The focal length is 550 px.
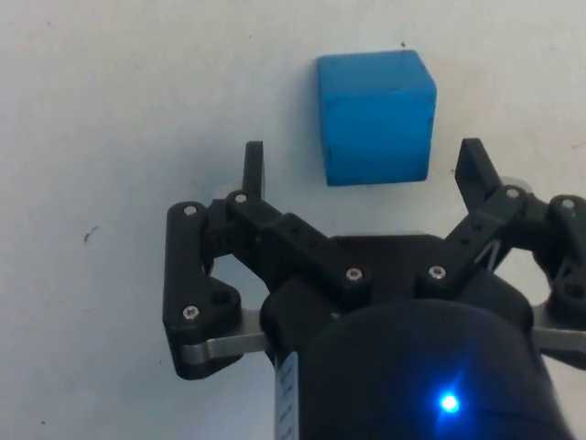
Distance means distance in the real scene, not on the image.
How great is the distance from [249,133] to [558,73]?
0.546ft

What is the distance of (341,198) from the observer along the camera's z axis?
33.8 cm

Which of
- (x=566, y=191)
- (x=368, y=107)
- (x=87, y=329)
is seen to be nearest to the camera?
(x=368, y=107)

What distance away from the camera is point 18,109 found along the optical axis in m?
0.299

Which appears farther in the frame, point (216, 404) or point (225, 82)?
point (216, 404)

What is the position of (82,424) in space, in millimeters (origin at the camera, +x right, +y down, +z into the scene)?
(-178, 164, 473)

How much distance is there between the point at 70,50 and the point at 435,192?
0.706ft

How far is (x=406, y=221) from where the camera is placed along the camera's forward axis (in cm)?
34.9

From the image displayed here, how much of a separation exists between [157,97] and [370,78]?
4.50 inches

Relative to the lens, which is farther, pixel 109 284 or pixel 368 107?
pixel 109 284

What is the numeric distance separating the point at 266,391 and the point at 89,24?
30.3 cm

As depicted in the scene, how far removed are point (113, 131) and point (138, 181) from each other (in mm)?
34

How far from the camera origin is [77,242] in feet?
1.163

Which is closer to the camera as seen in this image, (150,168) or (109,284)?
(150,168)

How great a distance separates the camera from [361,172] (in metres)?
0.266

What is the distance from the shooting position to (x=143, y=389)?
17.56 inches

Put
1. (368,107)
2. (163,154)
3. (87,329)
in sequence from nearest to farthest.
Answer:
1. (368,107)
2. (163,154)
3. (87,329)

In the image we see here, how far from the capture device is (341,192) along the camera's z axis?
335mm

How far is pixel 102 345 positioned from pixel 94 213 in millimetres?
121

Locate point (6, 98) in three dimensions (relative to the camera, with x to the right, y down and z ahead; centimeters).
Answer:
(-15.1, -6.9, 29.5)

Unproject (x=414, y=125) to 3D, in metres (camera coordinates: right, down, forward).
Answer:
(0.054, -0.047, 0.250)

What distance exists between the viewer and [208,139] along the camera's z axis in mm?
312

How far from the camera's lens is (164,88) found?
0.961 ft
